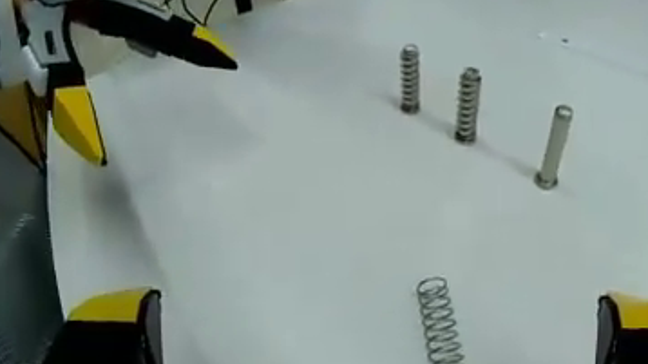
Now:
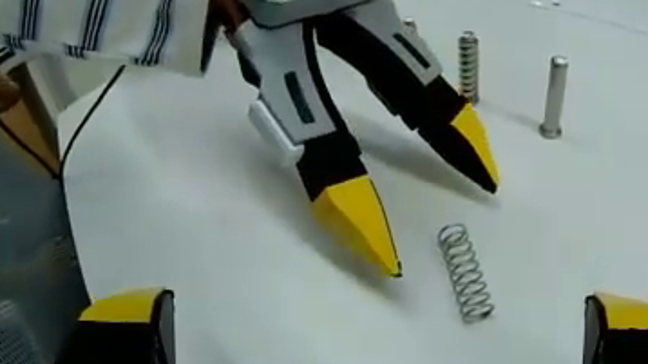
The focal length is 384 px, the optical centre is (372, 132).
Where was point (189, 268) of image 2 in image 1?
[166, 284]
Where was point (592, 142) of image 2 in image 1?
[587, 193]
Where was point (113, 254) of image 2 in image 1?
[91, 257]
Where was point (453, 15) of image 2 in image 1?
[457, 43]
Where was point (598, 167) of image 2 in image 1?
[589, 220]
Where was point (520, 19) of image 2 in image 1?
[526, 52]
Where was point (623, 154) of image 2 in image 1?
[617, 209]
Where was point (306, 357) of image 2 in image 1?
out of view
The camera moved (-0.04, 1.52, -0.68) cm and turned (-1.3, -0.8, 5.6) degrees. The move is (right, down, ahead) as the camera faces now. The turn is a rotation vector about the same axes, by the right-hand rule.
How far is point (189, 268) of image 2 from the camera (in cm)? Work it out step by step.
In image 1: (166, 284)
Lens distortion: too large to triangulate
Depth ≈ 20.4 cm
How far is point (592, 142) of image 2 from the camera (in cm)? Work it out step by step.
In image 1: (587, 193)
Lens distortion: too large to triangulate
Depth ≈ 24.2 cm
